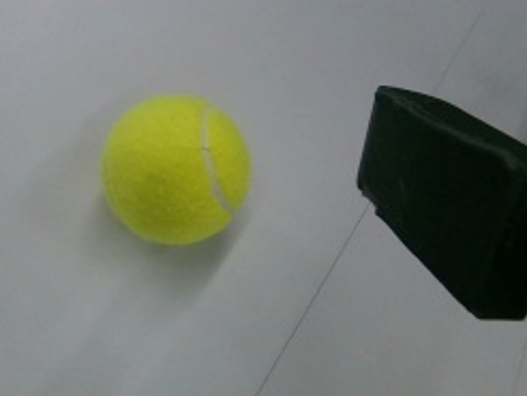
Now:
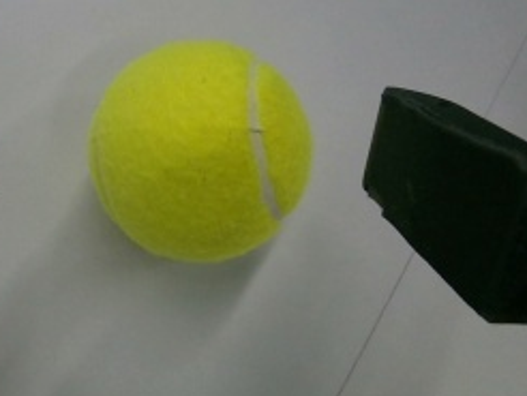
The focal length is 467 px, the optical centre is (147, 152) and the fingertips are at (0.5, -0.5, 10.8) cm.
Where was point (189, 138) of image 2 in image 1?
[163, 154]
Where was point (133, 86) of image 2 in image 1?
[128, 125]
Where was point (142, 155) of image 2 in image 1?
[134, 166]
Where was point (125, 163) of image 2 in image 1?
[123, 173]
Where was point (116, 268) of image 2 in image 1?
[121, 255]
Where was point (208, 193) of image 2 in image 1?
[176, 189]
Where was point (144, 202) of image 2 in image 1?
[136, 197]
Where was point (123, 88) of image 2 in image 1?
[122, 127]
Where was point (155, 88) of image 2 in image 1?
[141, 125]
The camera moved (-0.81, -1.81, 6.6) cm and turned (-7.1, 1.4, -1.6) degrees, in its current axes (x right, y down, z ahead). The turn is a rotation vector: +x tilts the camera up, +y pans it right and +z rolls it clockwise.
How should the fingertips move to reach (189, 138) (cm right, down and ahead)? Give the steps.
Same point in image 1: (163, 154)
Lens distortion: small
With the camera's turn undone = (163, 154) rotated by (7.1, -1.4, 1.6) degrees = (152, 96)
Disparity in y = 96 - 138 = -42 px
Pixels from centre = 96 - 152 = -56 px
Depth = (focal length · move down - pixels from centre · move ahead) / disparity = (467 · (-1.81) - (-56) · 6.6) / (-42) = (-845.27 - (-369.6)) / (-42) = -475.67 / (-42) = 11.3 cm
Right of the camera = (x - centre x) · depth / focal length = (189 - 147) · 11.3 / 467 = 1.0 cm
Down from the camera = (y - centre y) · depth / focal length = (138 - 152) · 11.3 / 467 = -0.3 cm
Offset = (right, down, depth) - fingertips = (1.0, -0.3, 11.3) - (0.5, -0.5, 10.8) = (0.5, 0.2, 0.5) cm
Between the fingers? yes
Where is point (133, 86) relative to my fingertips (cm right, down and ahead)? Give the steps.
Same point in image 1: (128, 125)
Lens distortion: small
With the camera's turn undone = (128, 125) rotated by (7.1, -1.4, 1.6) degrees = (118, 65)
Disparity in y = 65 - 86 = -21 px
Pixels from centre = 65 - 152 = -87 px
Depth = (focal length · move down - pixels from centre · move ahead) / disparity = (467 · (-1.81) - (-87) · 6.6) / (-21) = (-845.27 - (-574.2)) / (-21) = -271.07 / (-21) = 12.9 cm
Right of the camera = (x - centre x) · depth / focal length = (133 - 147) · 12.9 / 467 = -0.4 cm
Down from the camera = (y - centre y) · depth / focal length = (86 - 152) · 12.9 / 467 = -1.8 cm
Offset = (right, down, depth) - fingertips = (-0.4, -1.8, 12.9) - (0.5, -0.5, 10.8) = (-0.9, -1.3, 2.1) cm
Between the fingers? no
